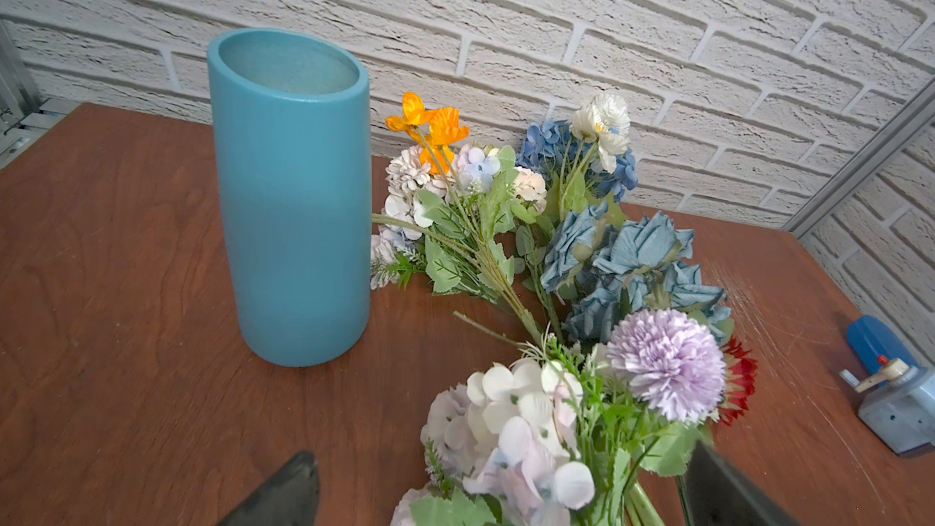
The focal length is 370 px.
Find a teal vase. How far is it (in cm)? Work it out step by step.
Location: (305, 269)
Opposite edges: (285, 32), (312, 365)
Size in the image = sqrt((312 - 285)**2 + (365 - 32)**2) = 334 px
Actual size ~ 21.9 cm
Distance = focal length * actual size / size in the image = 370 * 21.9 / 334 = 24.3 cm
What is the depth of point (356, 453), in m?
0.28
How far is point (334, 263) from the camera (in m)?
0.25
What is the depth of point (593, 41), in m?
0.47
